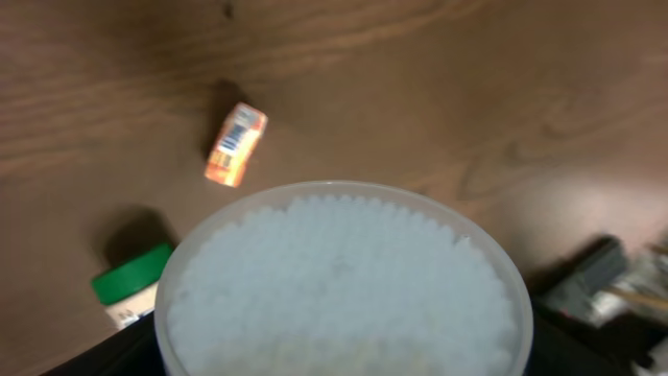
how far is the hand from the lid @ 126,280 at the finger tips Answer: roughly 24.7 cm
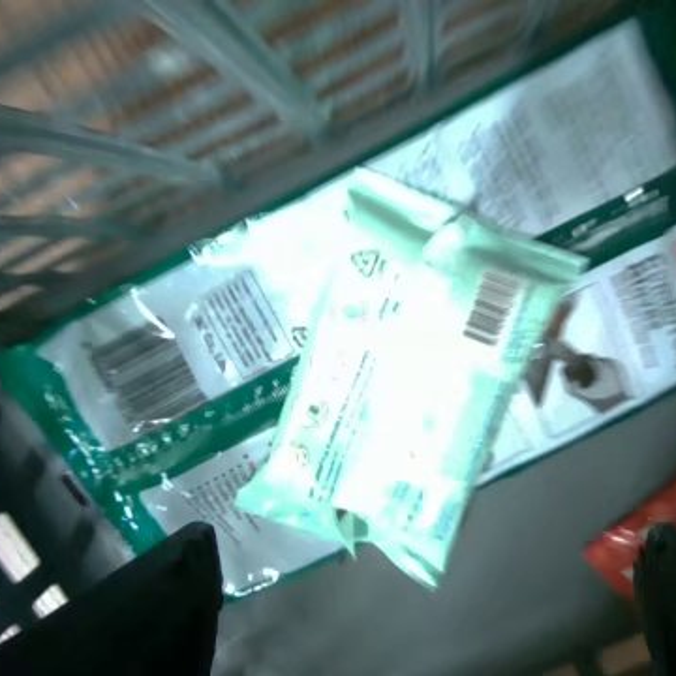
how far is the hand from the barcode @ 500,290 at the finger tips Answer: roughly 13.1 cm
